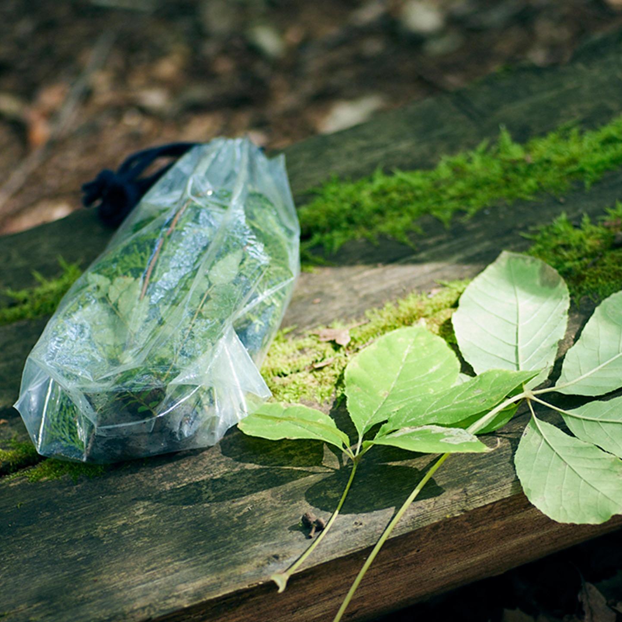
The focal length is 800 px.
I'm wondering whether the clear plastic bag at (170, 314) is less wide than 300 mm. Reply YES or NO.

YES

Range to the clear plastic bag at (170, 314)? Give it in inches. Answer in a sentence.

The clear plastic bag at (170, 314) lies at roughly 14.9 in from the camera.

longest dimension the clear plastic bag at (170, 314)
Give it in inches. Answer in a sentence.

The real-world length of the clear plastic bag at (170, 314) comes to approximately 6.9 in.

